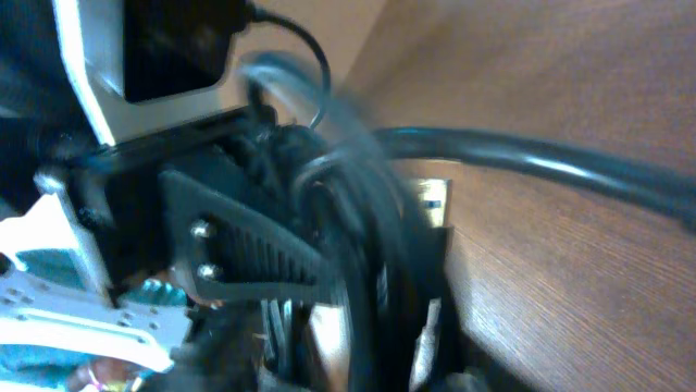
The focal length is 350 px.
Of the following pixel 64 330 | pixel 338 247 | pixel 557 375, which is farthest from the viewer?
pixel 64 330

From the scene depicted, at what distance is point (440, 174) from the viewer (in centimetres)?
40.8

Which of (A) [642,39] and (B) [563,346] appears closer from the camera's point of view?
(B) [563,346]

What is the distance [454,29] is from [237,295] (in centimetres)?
52.4

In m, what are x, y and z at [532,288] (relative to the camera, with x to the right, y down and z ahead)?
(0.136, 0.068, 0.255)

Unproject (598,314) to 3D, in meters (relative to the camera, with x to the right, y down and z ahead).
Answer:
(0.154, 0.073, 0.213)

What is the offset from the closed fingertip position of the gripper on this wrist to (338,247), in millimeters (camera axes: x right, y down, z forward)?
(-2, -17, 21)

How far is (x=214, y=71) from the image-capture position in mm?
137

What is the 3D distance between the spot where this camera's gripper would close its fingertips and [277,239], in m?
0.038

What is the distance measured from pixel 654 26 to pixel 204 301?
1.142 ft

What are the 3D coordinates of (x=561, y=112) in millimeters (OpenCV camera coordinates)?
(183, -69, 297)

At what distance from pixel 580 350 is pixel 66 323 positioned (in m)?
0.455

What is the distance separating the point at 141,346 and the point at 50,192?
0.340m

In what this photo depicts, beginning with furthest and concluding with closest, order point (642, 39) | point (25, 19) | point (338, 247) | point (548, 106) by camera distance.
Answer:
1. point (548, 106)
2. point (642, 39)
3. point (25, 19)
4. point (338, 247)

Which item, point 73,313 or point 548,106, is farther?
point 73,313

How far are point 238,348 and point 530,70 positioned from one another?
1.247ft

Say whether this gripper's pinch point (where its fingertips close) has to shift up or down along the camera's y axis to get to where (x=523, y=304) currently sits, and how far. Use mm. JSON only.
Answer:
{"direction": "down", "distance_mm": 45}

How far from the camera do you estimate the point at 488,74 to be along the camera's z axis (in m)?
0.406

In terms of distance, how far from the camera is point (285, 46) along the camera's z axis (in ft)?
2.852

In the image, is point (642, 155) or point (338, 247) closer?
point (338, 247)

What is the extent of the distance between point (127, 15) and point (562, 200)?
0.283 metres

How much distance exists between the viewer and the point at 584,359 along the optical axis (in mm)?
209

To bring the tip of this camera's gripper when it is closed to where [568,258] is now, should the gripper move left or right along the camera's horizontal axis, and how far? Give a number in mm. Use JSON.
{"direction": "right", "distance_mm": 154}

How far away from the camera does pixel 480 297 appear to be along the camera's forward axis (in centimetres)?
29.1

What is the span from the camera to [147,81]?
0.119m

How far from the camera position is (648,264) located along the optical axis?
20.1 cm

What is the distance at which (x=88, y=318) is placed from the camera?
1.203 ft
